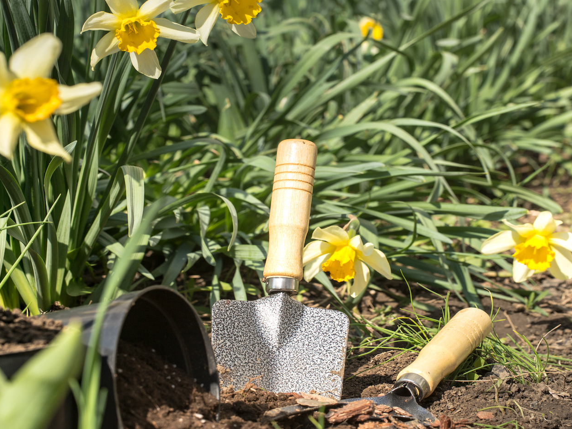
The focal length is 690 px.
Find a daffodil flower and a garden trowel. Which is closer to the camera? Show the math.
Daffodil flower: at (24, 97), depth ≈ 37.4 cm
Garden trowel: at (277, 316), depth ≈ 57.2 cm
Comparison: 37.4 < 57.2
Closer to the camera: daffodil flower
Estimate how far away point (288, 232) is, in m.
0.569
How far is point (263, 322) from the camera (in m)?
0.575
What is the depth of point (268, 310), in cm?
57.4
